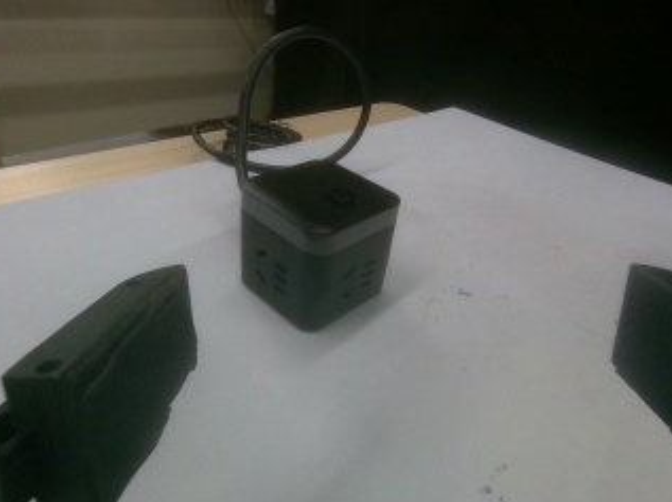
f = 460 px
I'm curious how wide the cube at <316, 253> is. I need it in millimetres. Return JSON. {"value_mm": 73}
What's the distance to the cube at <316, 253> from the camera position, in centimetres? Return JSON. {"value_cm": 19.5}
